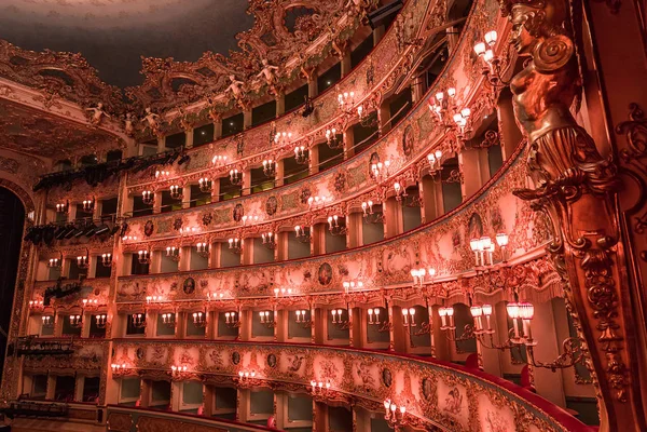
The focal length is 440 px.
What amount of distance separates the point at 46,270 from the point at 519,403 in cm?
2507

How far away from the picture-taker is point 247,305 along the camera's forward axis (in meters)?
16.8

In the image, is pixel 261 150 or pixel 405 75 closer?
pixel 405 75

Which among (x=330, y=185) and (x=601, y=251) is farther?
(x=330, y=185)

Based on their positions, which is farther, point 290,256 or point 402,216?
point 290,256

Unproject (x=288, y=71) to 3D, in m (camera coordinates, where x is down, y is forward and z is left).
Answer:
(-5.94, 18.02, 1.45)

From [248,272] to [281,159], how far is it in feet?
15.5

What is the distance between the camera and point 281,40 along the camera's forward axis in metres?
17.1

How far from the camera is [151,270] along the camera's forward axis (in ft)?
68.3

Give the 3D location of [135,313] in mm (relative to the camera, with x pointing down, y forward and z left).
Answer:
(4555, 20375, 8783)

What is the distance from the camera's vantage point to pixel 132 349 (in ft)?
64.3

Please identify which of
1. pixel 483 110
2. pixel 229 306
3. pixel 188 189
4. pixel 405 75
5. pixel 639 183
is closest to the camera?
pixel 639 183

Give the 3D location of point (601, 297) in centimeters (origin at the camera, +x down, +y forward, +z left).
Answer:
(41, 218, -139)

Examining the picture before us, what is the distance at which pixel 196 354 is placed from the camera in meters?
17.6

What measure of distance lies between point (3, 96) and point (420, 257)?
62.5 ft

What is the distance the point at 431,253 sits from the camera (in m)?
8.91

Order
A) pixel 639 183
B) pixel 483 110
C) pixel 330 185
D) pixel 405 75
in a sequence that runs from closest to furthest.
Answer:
pixel 639 183 → pixel 483 110 → pixel 405 75 → pixel 330 185

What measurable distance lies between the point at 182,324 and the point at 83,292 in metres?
6.18

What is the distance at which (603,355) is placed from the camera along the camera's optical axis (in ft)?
7.15

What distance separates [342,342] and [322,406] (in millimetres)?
2150

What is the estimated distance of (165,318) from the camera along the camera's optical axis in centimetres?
2014

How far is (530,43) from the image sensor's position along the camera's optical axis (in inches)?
98.0

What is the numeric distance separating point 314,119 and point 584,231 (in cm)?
1460
